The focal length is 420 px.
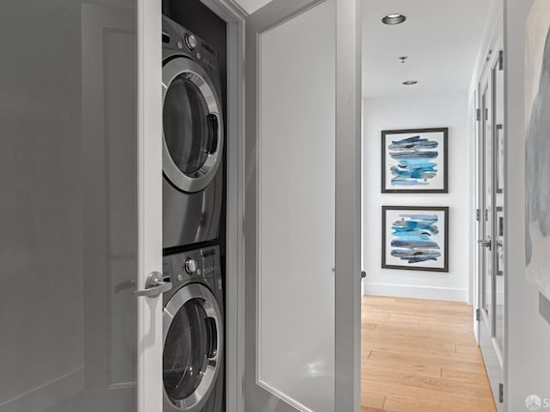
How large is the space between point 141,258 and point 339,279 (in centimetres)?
71

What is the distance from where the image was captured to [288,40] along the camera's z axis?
186 centimetres

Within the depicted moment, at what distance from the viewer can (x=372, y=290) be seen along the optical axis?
562cm

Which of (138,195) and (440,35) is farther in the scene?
(440,35)

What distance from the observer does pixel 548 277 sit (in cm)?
115

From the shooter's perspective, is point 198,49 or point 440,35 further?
point 440,35

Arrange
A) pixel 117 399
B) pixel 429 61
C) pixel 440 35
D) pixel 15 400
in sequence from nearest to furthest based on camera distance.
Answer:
pixel 15 400 → pixel 117 399 → pixel 440 35 → pixel 429 61

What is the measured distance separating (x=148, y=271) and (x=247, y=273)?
0.65m

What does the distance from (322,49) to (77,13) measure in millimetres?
918

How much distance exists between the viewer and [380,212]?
18.4 feet

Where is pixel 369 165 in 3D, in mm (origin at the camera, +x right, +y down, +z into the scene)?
(1287, -548, 5658)

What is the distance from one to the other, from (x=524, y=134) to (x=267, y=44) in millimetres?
1156

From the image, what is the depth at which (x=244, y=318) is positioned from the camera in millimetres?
2012

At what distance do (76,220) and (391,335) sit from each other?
11.3ft

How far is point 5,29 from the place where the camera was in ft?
3.21

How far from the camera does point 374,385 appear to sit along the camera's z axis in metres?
2.87

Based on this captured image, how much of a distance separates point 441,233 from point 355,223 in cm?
421

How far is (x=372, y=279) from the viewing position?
5.64m

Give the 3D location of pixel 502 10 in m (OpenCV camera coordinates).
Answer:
(1.22, -1.06, 2.23)

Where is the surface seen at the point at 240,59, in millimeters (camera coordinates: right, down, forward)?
(-162, -693, 1971)

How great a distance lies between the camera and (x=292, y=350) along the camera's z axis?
75.0 inches

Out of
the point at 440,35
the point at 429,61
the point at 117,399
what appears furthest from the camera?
the point at 429,61

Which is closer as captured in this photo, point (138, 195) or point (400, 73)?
point (138, 195)
